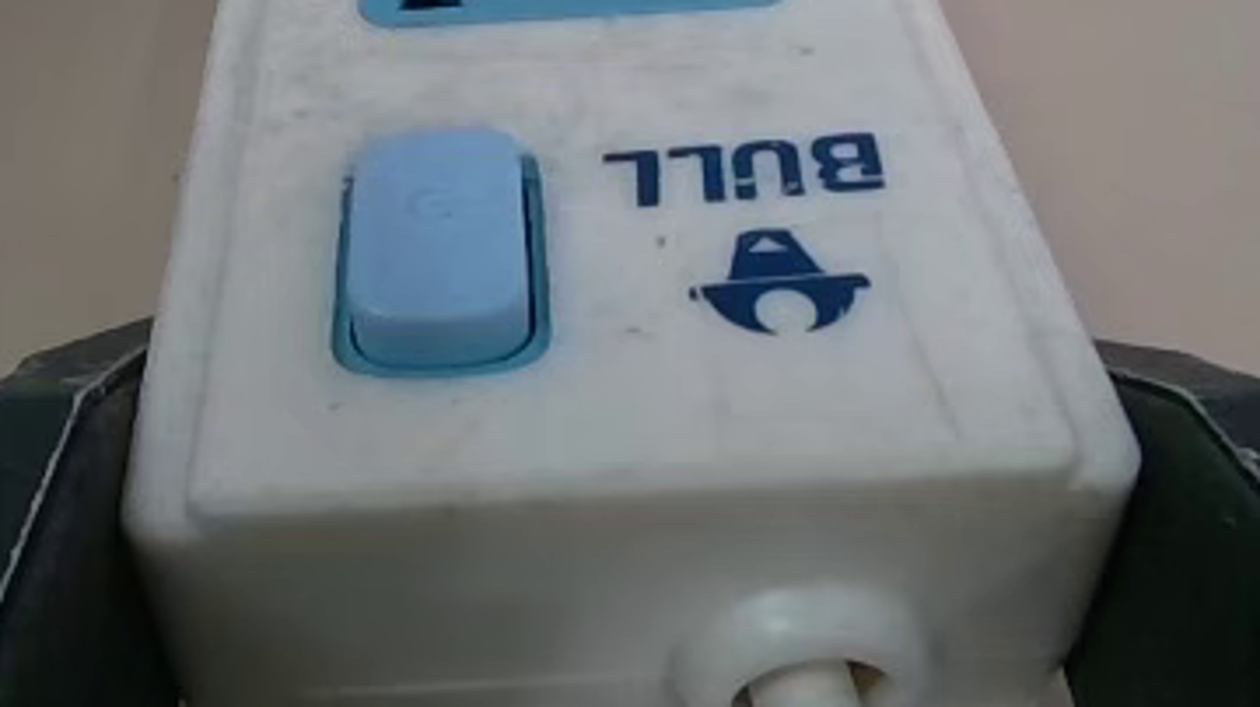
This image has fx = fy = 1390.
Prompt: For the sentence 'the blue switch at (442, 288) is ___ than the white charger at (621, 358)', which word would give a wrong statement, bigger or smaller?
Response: bigger

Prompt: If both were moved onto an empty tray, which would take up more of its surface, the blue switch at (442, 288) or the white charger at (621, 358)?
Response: the white charger

